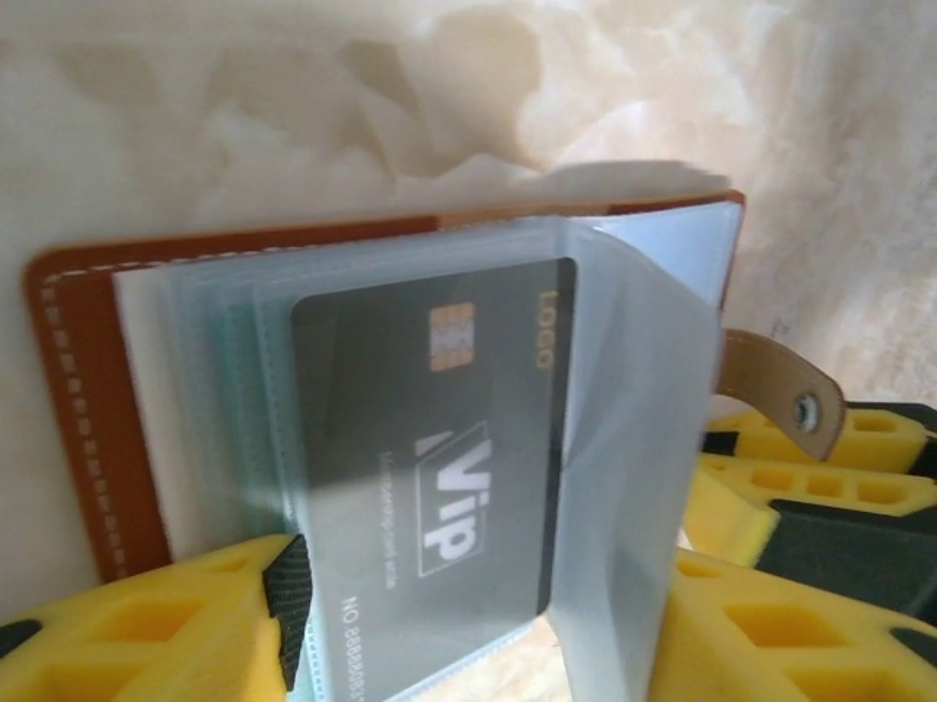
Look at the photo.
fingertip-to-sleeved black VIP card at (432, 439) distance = 22 mm
